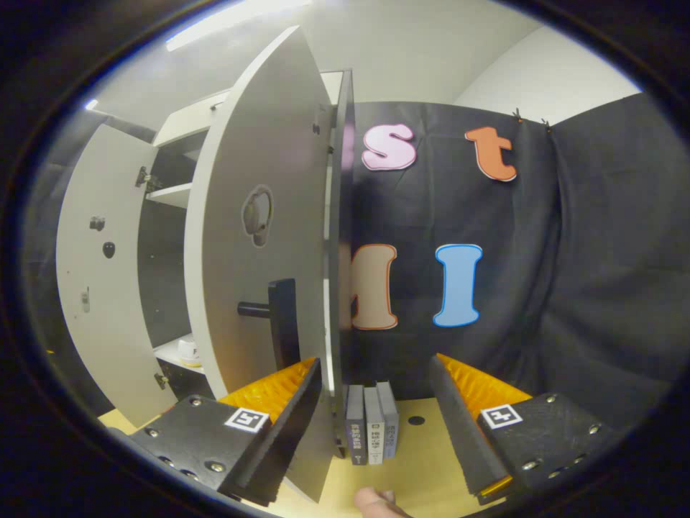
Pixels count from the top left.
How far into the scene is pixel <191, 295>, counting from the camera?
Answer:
It's about 4.3 in away.
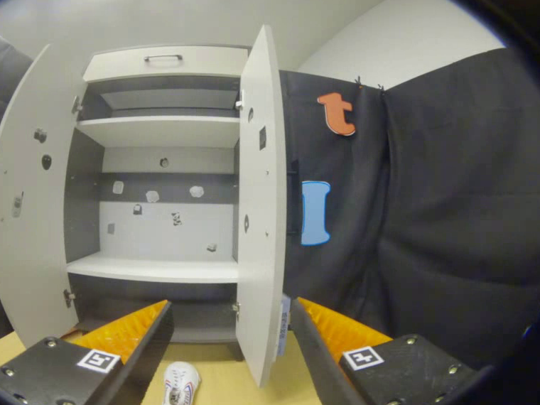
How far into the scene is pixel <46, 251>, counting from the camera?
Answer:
It's about 12.6 in away.
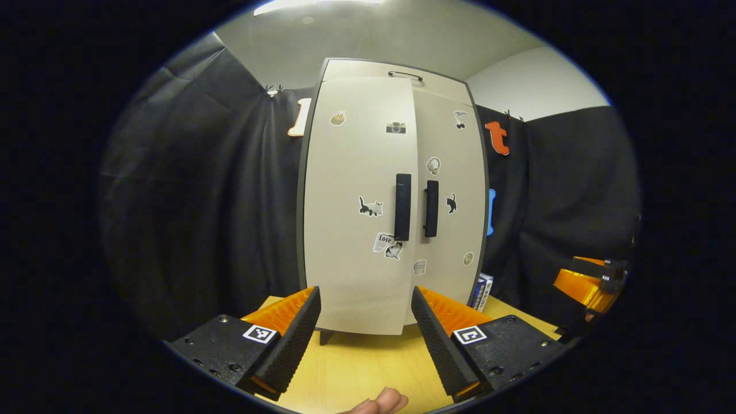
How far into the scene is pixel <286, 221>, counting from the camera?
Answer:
It's about 32.9 in away.
